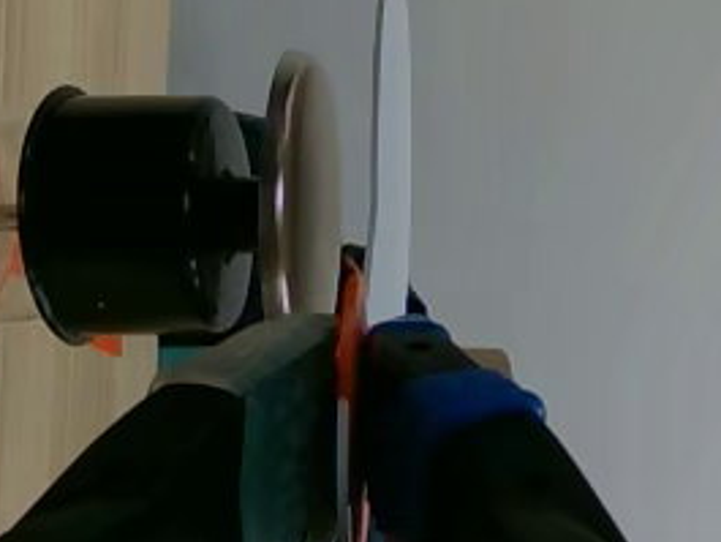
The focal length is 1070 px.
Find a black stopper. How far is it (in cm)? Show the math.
Position in the image: (140, 192)
Endpoints: (20, 215), (257, 215)
Size in pixels = 257 - 20 = 237 px
True size: about 3.3 cm
Distance from the camera = focal length * true size / size in pixels = 1070 * 3.3 / 237 = 14.9 cm
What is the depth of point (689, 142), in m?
1.044
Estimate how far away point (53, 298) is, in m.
0.155
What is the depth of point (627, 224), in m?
1.093
